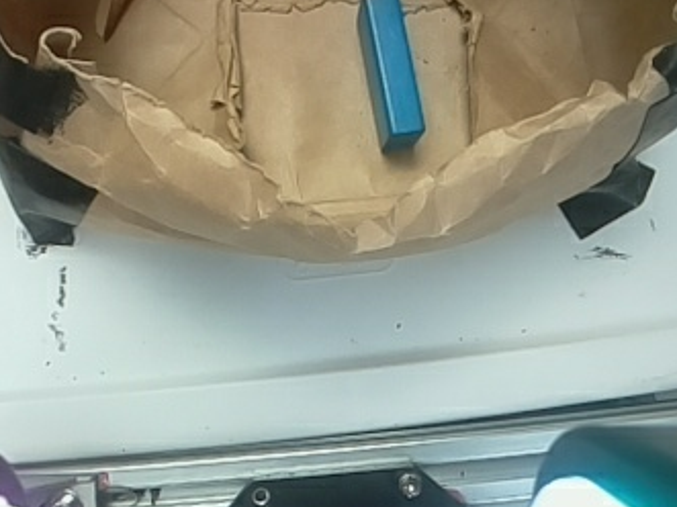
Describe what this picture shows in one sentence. A long blue block lies inside an open brown paper container that is held to a white surface with black tape, with parts of a robot or gripper along the bottom edge.
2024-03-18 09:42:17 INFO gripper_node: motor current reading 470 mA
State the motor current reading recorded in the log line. The motor current reading was 470 mA.
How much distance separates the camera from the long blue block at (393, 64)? That's 11.0 in.
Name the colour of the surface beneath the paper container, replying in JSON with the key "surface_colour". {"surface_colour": "white"}
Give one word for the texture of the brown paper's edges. Crumpled
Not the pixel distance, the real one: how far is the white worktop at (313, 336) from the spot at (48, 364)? Roughly 4.5 in in a straight line.
